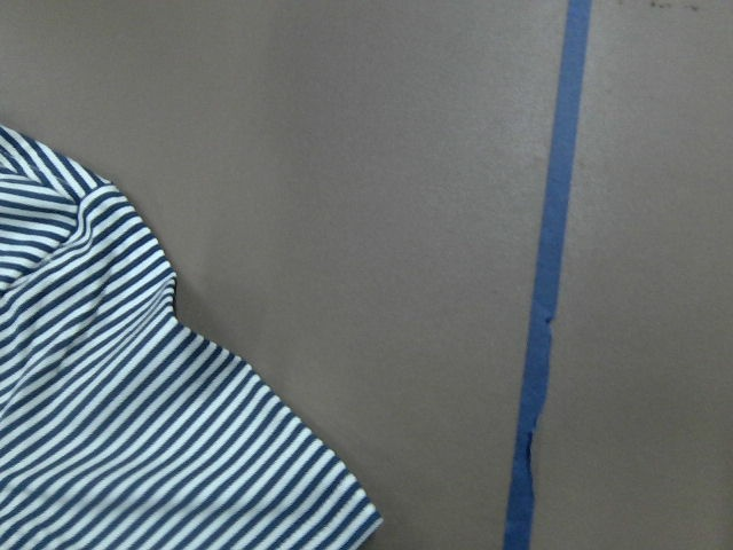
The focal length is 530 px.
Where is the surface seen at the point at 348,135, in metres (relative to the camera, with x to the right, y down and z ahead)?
(-0.009, -0.063, 0.242)

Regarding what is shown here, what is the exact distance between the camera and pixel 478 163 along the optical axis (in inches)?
9.17

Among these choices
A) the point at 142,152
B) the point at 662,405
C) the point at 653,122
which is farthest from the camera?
the point at 142,152

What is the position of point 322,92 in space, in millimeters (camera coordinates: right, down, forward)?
(-21, -84, 247)

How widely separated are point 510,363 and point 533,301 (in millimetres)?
27

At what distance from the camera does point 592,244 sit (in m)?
0.221

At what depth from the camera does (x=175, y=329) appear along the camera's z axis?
0.217m

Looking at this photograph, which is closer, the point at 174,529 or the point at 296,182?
the point at 174,529

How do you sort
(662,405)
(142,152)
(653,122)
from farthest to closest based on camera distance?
1. (142,152)
2. (653,122)
3. (662,405)

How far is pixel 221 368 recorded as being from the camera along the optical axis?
0.221 m

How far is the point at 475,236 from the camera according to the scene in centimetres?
22.7

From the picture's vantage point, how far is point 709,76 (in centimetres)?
23.1

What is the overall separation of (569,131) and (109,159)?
0.211 meters

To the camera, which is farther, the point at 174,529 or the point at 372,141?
the point at 372,141

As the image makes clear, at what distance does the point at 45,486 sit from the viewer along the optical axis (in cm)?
21.5

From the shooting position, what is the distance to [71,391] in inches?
8.72

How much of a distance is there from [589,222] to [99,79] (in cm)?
23.9

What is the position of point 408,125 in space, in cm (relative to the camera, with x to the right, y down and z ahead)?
(1.8, -6.7, 24.0)

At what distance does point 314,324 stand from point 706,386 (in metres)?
0.158

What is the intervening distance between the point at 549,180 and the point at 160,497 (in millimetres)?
207

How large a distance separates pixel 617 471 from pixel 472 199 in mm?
122

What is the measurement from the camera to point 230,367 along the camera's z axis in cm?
22.2

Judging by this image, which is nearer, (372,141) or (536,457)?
(536,457)
